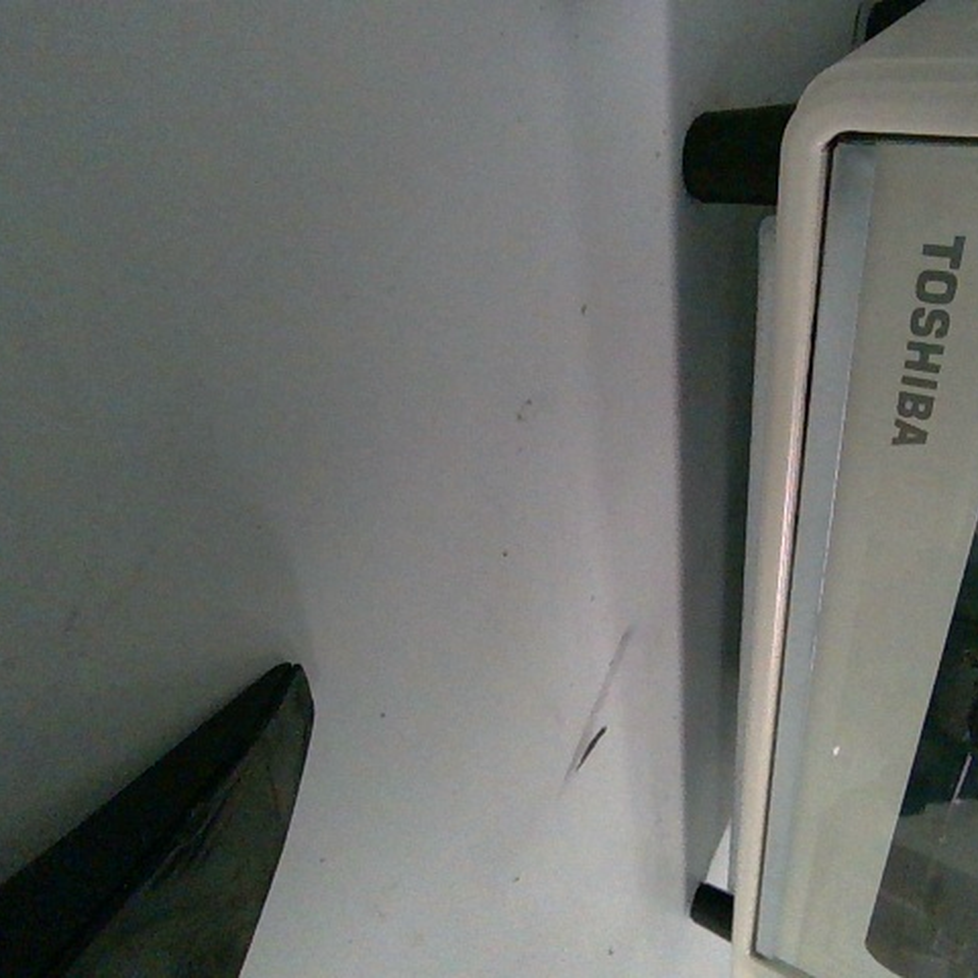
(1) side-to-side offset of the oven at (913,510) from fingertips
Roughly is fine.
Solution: right by 0.06 meters
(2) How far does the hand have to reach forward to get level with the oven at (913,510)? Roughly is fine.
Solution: about 0.06 meters
